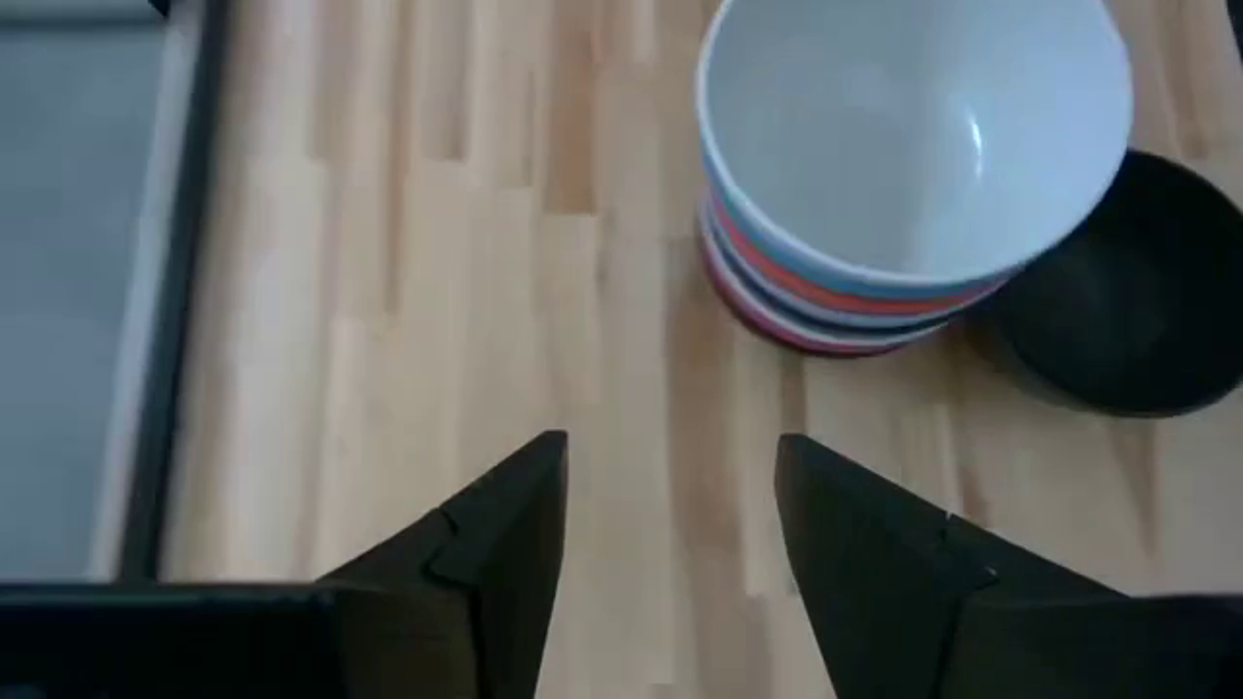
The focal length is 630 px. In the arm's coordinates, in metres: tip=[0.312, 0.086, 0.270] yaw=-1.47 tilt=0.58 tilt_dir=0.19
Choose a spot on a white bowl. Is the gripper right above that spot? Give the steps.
White bowl: pixel (917, 119)
Spot straight below the gripper: (671, 493)
Error right in the image: about 0.112 m
Error up in the image: about 0.159 m
Image right, in the arm's axes = (cos(yaw), sin(yaw)) = (cos(-1.47), sin(-1.47)) = (0.101, -0.995)
Image up, in the arm's axes = (-sin(yaw), cos(yaw)) = (0.995, 0.101)
Move = error right * image right + error up * image up = 0.112 * (0.101, -0.995) + 0.159 * (0.995, 0.101) = (0.170, -0.095) m
Target = tip + move = (0.312, 0.086) + (0.170, -0.095) = (0.482, -0.009) m
Length of the move = sqrt(0.170^2 + (-0.095)^2) = 0.195 m
Lined up (within 0.02 m)? 0.195 >= 0.02, so no
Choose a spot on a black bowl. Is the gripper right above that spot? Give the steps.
Black bowl: pixel (1111, 327)
Spot straight below the gripper: (671, 493)
Error right in the image: about 0.273 m
Error up in the image: about 0.097 m
Image right, in the arm's axes = (cos(yaw), sin(yaw)) = (cos(-1.47), sin(-1.47)) = (0.101, -0.995)
Image up, in the arm's axes = (-sin(yaw), cos(yaw)) = (0.995, 0.101)
Move = error right * image right + error up * image up = 0.273 * (0.101, -0.995) + 0.097 * (0.995, 0.101) = (0.124, -0.262) m
Target = tip + move = (0.312, 0.086) + (0.124, -0.262) = (0.436, -0.176) m
Length of the move = sqrt(0.124^2 + (-0.262)^2) = 0.290 m
Lined up (within 0.02 m)? 0.290 >= 0.02, so no
